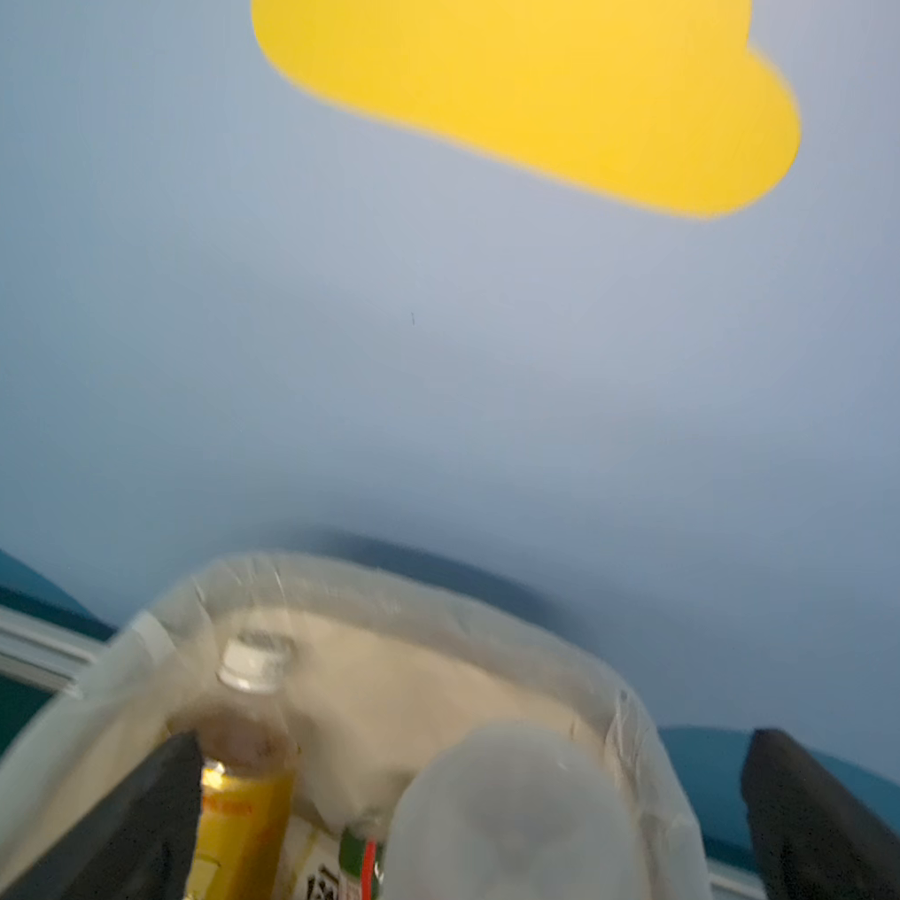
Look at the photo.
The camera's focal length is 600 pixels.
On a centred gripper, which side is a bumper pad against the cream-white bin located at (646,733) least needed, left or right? left
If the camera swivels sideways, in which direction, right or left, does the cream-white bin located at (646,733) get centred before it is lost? right
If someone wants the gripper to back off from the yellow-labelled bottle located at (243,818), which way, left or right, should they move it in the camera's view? right
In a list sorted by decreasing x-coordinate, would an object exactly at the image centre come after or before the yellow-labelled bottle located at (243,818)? before
